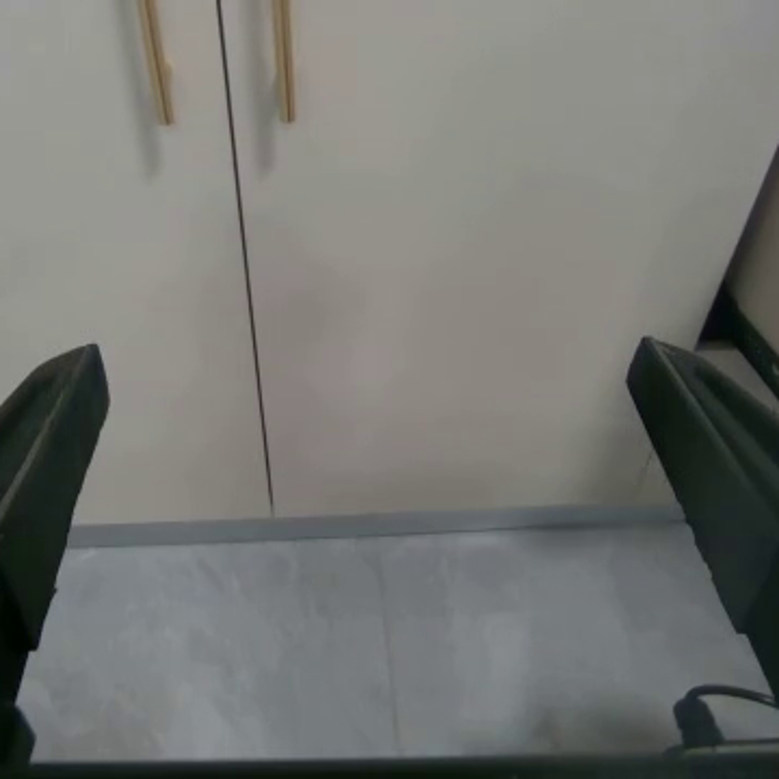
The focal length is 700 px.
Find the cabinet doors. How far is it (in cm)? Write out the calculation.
Position in the image: (278, 217)
Edge pixels: (247, 256), (730, 256)
Apparent span = 730 - 247 = 483 px
True span: about 38.7 cm
Distance = focal length * true span / apparent span = 700 * 38.7 / 483 = 56.1 cm
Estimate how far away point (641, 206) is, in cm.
52.8
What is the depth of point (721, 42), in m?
0.451
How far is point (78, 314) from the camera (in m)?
0.569
